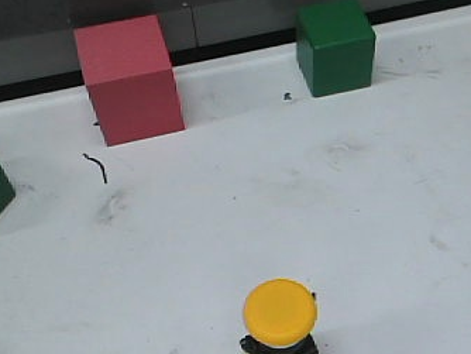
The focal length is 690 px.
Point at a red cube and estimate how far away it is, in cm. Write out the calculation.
Position in the image: (126, 64)
Endpoints: (116, 21), (142, 137)
Size in the image = √((142 − 116)² + (137 − 21)²) = 119 px
True size ≈ 8.2 cm
Depth = focal length × true size / size in the image = 690 × 8.2 / 119 = 47.5 cm
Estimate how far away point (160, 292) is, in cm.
44.0
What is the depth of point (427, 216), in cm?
47.4
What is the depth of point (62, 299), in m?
0.438
